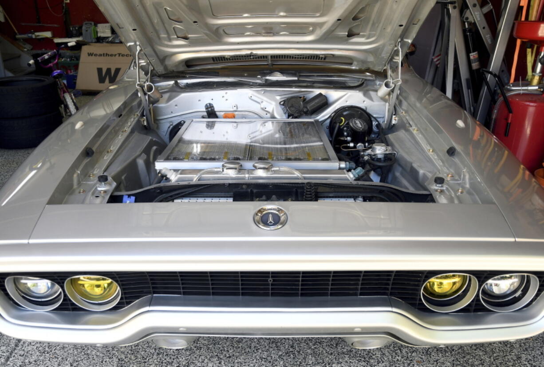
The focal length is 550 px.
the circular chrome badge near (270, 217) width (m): 0.088
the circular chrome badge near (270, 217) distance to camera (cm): 142.6
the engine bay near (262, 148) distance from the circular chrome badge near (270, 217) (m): 0.558
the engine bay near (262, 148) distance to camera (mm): 1941
